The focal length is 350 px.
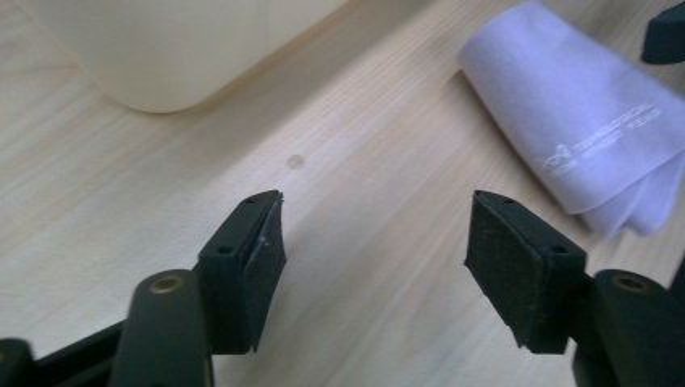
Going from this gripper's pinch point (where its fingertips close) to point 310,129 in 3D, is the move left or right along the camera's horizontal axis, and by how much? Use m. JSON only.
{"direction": "left", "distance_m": 0.023}

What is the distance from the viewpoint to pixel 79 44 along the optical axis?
0.098m

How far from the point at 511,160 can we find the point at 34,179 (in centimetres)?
18.8

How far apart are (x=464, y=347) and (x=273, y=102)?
0.399 ft

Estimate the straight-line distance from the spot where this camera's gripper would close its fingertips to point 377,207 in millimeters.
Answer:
28

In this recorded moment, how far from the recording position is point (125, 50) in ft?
0.322

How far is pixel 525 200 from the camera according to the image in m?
0.155

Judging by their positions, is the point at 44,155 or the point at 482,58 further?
the point at 482,58

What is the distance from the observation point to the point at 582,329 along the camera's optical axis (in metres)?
0.060

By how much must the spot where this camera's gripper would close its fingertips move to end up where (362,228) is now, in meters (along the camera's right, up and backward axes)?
(-0.002, -0.006, -0.023)

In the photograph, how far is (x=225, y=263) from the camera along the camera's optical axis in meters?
0.068

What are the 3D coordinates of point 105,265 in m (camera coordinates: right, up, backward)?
(-0.079, -0.024, -0.116)

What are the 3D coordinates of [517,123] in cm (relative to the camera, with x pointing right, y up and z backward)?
(7.3, 2.9, -14.6)

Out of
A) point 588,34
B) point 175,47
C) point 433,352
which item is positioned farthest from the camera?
point 588,34

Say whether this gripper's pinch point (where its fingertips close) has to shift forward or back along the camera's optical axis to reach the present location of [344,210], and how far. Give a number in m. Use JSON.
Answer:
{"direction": "forward", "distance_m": 0.024}

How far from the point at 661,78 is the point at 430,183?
163 mm

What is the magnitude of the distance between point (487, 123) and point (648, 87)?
58 mm

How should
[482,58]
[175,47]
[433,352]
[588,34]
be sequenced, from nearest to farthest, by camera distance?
[175,47]
[433,352]
[482,58]
[588,34]

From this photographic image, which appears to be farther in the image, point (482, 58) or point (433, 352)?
point (482, 58)

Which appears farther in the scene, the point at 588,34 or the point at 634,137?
the point at 588,34

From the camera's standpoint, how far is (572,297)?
0.061 meters

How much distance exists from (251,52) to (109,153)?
0.065 m

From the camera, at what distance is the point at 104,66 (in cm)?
10.7

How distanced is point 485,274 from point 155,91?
0.117 meters

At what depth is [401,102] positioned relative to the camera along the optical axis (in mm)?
159

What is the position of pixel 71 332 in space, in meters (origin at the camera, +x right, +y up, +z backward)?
(-0.085, -0.043, -0.109)

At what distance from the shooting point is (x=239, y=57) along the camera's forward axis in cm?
13.2
